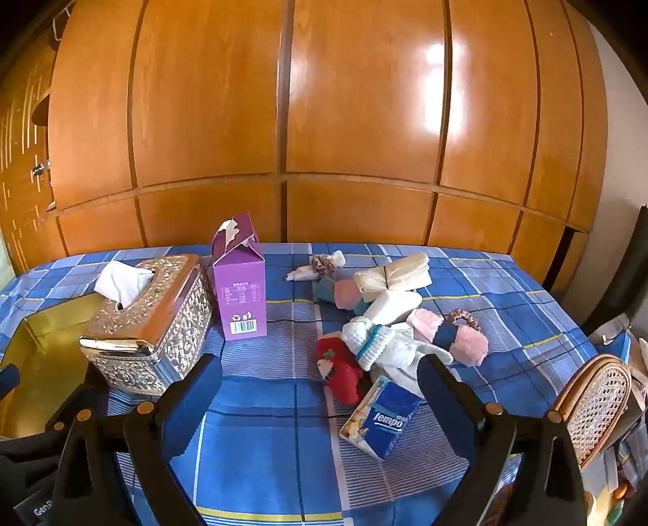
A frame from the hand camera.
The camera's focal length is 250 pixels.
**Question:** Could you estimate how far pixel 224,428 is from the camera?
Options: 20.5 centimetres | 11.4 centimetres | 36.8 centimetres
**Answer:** 20.5 centimetres

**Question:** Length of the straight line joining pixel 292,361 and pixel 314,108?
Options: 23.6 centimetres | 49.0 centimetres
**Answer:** 49.0 centimetres

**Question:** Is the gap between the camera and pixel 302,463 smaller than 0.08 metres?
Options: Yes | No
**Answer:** No

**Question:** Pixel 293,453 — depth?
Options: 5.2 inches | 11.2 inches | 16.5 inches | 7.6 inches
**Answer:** 7.6 inches

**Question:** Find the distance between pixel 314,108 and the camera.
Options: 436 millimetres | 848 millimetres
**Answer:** 436 millimetres

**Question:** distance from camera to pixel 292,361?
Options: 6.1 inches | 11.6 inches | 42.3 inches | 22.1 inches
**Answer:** 11.6 inches

